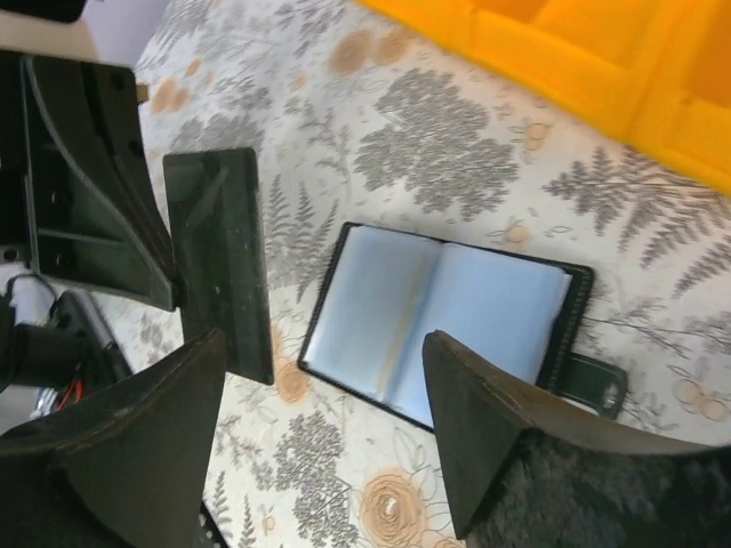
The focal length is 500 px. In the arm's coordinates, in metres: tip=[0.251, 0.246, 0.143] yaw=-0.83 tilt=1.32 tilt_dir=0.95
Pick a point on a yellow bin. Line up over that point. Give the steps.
Yellow bin: at (680, 73)
Going straight down, the gripper lands at: (496, 392)
Error right in the image: about 0.105 m
Error up in the image: about 0.100 m
Image right, in the arm's axes = (cos(yaw), sin(yaw)) = (cos(-0.83), sin(-0.83)) = (0.675, -0.738)
Image up, in the arm's axes = (-sin(yaw), cos(yaw)) = (0.738, 0.675)
Move = error right * image right + error up * image up = 0.105 * (0.675, -0.738) + 0.100 * (0.738, 0.675) = (0.145, -0.010) m
Target = tip + move = (0.251, 0.246) + (0.145, -0.010) = (0.396, 0.236) m
Distance to move = sqrt(0.145^2 + (-0.010)^2) = 0.145 m
Lined up before moving (within 0.02 m)? 0.145 >= 0.02, so no
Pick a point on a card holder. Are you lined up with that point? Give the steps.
Card holder: at (559, 379)
Going straight down, the gripper lands at: (496, 392)
Error right in the image: about 0.032 m
Error up in the image: about 0.002 m
Image right, in the arm's axes = (cos(yaw), sin(yaw)) = (cos(-0.83), sin(-0.83)) = (0.675, -0.738)
Image up, in the arm's axes = (-sin(yaw), cos(yaw)) = (0.738, 0.675)
Move = error right * image right + error up * image up = 0.032 * (0.675, -0.738) + 0.002 * (0.738, 0.675) = (0.023, -0.022) m
Target = tip + move = (0.251, 0.246) + (0.023, -0.022) = (0.274, 0.224) m
Distance to move = sqrt(0.023^2 + (-0.022)^2) = 0.032 m
Lined up (within 0.02 m)? 0.032 >= 0.02, so no
